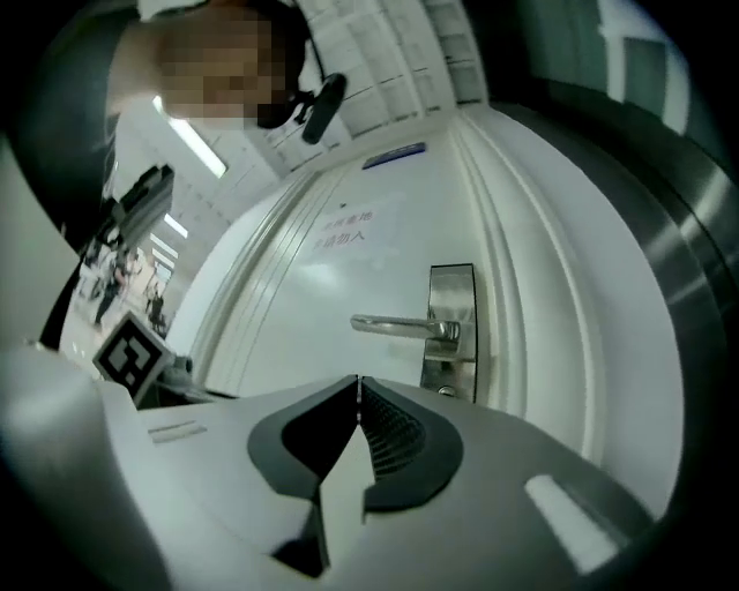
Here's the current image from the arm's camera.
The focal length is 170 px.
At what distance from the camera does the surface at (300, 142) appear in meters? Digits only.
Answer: 1.35
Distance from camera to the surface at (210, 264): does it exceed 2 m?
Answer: No.
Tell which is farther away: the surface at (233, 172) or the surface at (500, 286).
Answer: surface at (233, 172)
